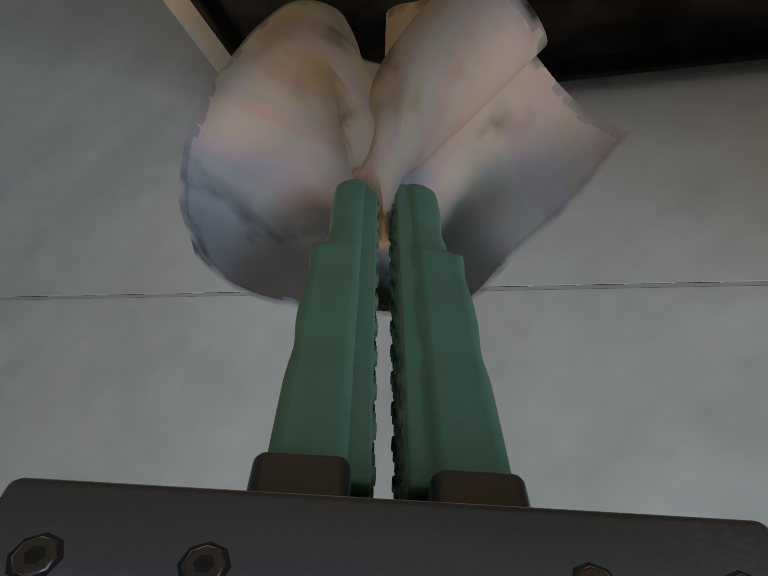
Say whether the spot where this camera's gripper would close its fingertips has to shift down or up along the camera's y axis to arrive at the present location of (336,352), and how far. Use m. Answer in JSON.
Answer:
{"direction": "down", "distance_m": 0.032}

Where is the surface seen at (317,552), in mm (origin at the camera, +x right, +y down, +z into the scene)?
(-6, 25, 57)

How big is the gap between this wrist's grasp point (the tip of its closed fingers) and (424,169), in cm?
1.6

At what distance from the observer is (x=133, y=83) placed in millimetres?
352

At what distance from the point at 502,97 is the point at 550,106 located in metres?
0.014

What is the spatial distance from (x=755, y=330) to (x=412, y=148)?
0.170 metres

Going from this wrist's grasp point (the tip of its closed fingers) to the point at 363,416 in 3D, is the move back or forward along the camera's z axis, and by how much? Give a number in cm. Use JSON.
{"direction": "back", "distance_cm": 7.9}

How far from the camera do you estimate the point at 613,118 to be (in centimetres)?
27.1

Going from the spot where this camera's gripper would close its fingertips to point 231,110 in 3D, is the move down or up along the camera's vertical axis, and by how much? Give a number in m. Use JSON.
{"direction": "up", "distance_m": 0.027}

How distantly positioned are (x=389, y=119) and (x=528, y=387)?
0.469 ft

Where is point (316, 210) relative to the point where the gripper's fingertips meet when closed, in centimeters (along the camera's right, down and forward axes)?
(-2.0, -0.1, 0.6)

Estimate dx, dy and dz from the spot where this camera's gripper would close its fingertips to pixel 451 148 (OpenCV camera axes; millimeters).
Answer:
(19, -17, 0)

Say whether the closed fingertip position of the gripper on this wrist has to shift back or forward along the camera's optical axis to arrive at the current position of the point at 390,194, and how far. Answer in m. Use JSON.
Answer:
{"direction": "back", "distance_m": 0.024}

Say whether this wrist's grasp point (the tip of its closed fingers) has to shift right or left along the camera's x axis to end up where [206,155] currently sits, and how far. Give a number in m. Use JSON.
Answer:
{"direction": "left", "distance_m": 0.049}

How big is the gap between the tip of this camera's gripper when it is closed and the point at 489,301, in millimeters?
106

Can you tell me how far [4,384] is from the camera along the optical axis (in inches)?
12.04

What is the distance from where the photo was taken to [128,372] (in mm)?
290

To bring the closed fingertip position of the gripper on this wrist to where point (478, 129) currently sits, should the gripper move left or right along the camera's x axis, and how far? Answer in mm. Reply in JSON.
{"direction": "right", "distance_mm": 26}

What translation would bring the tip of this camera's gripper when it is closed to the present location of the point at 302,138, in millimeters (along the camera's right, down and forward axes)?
(-23, -21, 4)

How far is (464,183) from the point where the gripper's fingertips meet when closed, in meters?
0.024
